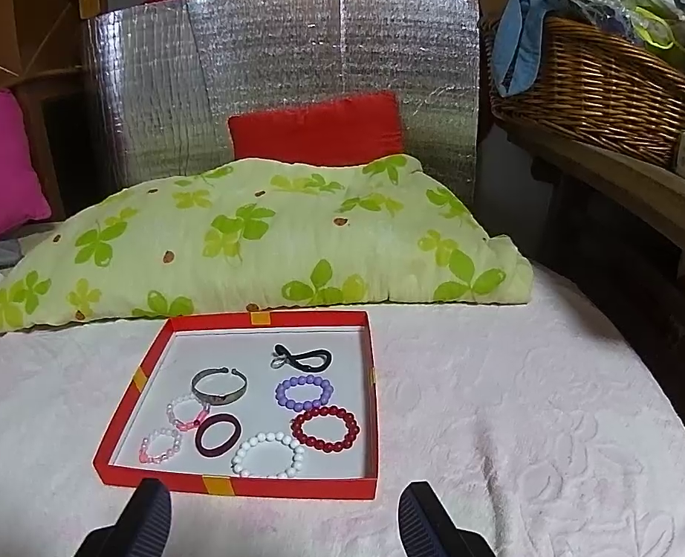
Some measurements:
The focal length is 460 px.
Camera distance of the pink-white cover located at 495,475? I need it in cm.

38.7 cm

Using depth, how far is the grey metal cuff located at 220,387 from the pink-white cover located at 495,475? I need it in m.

0.313 m

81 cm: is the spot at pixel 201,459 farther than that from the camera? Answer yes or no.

no

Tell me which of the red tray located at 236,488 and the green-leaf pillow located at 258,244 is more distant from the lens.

the green-leaf pillow

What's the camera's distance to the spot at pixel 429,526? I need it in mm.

91 mm

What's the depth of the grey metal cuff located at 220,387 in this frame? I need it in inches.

19.5 in

